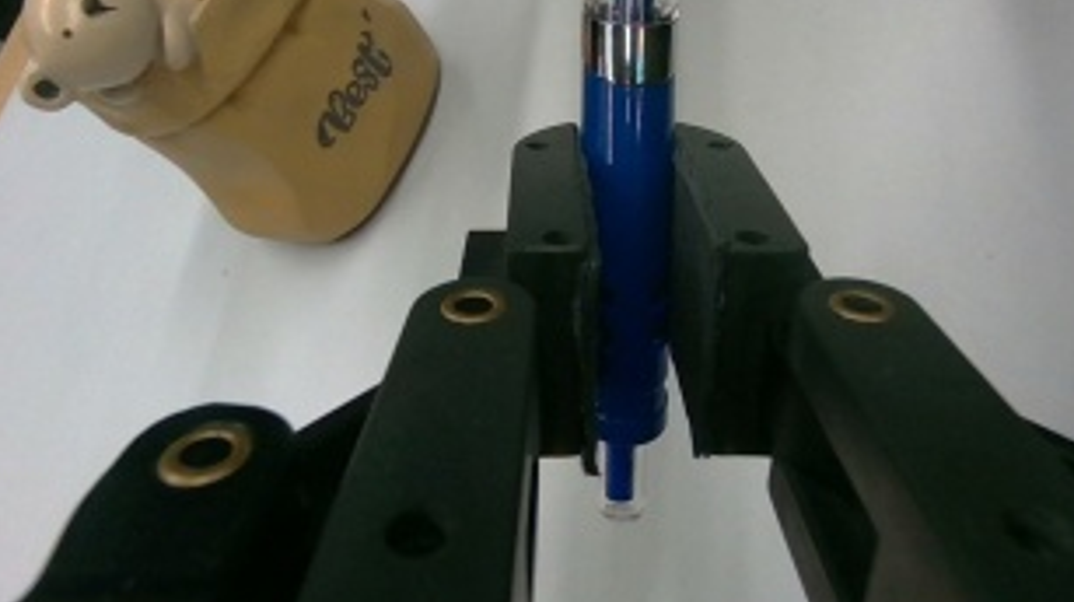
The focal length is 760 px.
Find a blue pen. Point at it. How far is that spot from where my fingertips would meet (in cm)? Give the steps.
Where the fingertips would meet: pixel (599, 195), depth ≈ 10.8 cm
Blue pen: pixel (631, 8), depth ≈ 10.0 cm
Ahead = object depth - fingertip depth = 10.0 - 10.8 = -0.8 cm
Right of the fingertips ≈ 0.4 cm
Down from the fingertips ≈ -2.4 cm
Total distance = √(ahead² + right² + down²) = √((-0.8)² + 0.4² + (-2.4)²) = 2.6 cm
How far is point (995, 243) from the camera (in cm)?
14.9
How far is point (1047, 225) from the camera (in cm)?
14.6
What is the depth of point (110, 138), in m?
0.329
